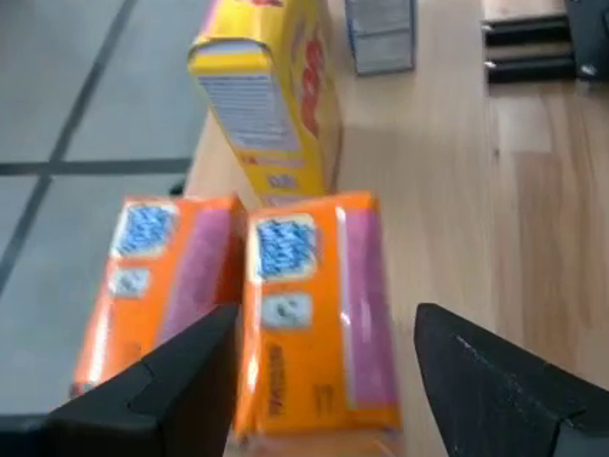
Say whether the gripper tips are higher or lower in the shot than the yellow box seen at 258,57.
In the shot, the gripper tips appear lower than the yellow box seen at 258,57.
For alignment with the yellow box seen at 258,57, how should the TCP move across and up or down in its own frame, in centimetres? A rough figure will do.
It's 2 cm to the left and 6 cm up in the gripper's frame.
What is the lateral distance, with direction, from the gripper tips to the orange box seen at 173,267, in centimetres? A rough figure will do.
It comes to 5 cm to the left.
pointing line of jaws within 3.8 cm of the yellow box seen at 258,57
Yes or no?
No.
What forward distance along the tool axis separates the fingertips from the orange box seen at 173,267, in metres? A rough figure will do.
0.03 m forward.
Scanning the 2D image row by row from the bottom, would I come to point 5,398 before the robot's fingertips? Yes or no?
Yes.
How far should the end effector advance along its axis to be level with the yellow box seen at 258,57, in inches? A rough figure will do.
I'd say 4 in.
